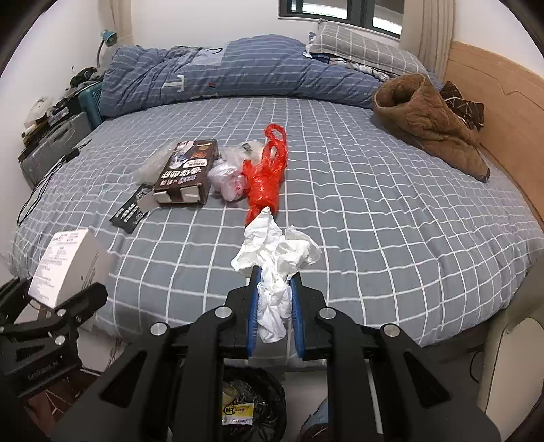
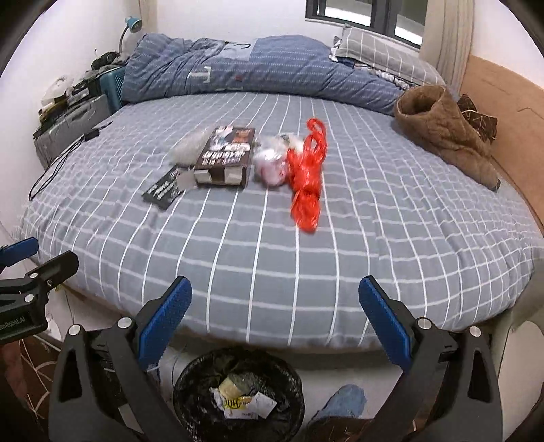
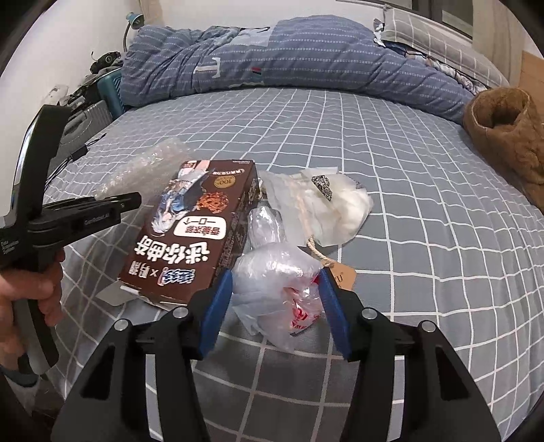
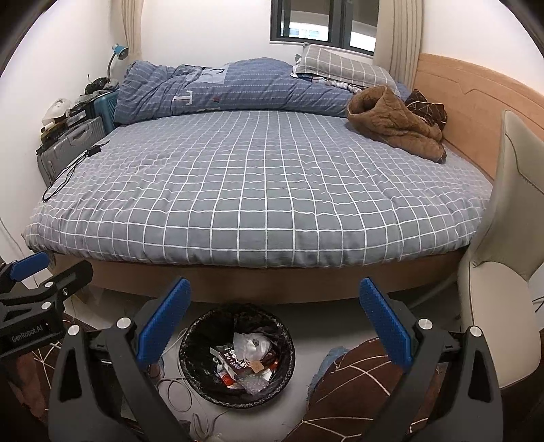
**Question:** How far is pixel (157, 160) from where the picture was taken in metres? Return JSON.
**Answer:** {"answer_m": 0.548}

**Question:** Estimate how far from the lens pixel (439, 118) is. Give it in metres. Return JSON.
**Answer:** {"answer_m": 0.742}

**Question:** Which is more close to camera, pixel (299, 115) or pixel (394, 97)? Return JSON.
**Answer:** {"answer": "pixel (394, 97)"}

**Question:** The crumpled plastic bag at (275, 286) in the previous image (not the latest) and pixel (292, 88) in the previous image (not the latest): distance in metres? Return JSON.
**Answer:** {"answer_m": 0.704}

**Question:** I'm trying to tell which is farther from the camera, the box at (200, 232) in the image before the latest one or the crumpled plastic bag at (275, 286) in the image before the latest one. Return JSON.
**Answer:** {"answer": "box"}

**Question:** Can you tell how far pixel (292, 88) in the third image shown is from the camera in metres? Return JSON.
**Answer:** {"answer_m": 0.609}

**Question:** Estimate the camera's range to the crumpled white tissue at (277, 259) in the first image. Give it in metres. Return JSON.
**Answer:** {"answer_m": 0.117}

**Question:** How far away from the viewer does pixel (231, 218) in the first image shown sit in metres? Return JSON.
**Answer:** {"answer_m": 0.315}

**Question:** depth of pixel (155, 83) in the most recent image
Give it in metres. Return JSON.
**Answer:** {"answer_m": 0.868}

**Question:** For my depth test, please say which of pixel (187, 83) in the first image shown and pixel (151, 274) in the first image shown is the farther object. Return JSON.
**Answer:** {"answer": "pixel (187, 83) in the first image shown"}

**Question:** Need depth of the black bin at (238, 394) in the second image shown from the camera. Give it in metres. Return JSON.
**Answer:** {"answer_m": 0.467}

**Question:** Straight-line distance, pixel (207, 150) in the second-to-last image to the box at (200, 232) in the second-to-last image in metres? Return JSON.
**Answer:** {"answer_m": 0.234}

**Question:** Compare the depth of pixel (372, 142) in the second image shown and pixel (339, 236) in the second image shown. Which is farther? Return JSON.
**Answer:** {"answer": "pixel (372, 142) in the second image shown"}

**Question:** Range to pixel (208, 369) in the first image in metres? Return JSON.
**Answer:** {"answer_m": 0.046}

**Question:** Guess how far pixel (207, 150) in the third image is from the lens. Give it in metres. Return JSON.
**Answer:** {"answer_m": 0.334}

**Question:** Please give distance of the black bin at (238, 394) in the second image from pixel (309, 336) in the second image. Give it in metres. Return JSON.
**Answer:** {"answer_m": 0.479}

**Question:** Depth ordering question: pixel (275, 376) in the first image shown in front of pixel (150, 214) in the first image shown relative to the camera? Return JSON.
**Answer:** {"answer": false}

